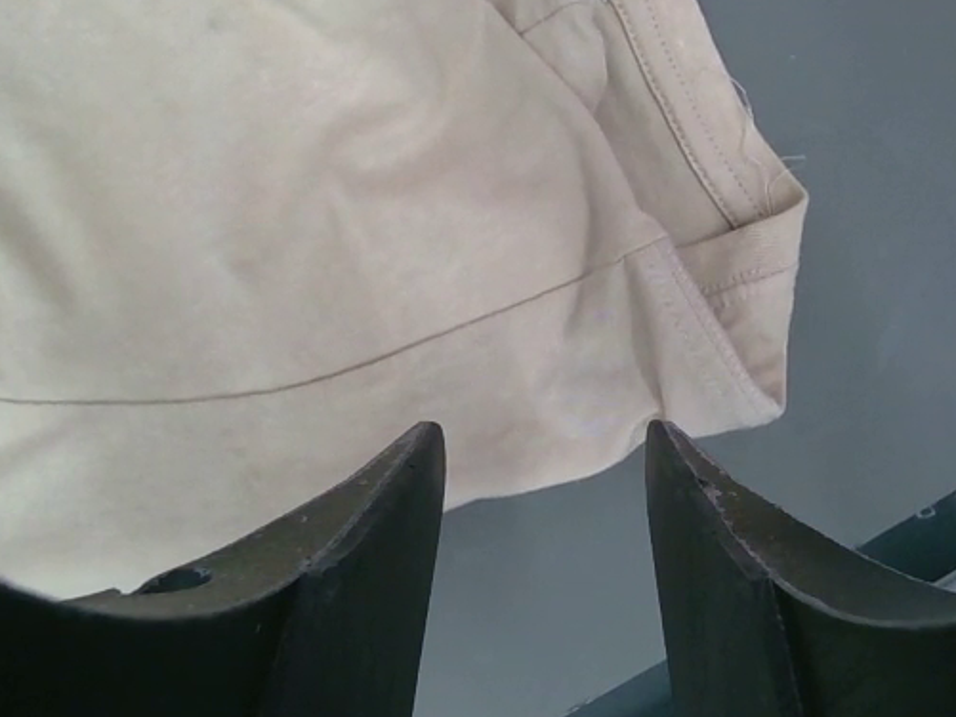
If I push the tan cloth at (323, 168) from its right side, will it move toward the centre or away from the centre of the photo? away from the centre
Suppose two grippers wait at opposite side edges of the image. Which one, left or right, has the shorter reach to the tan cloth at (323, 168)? left
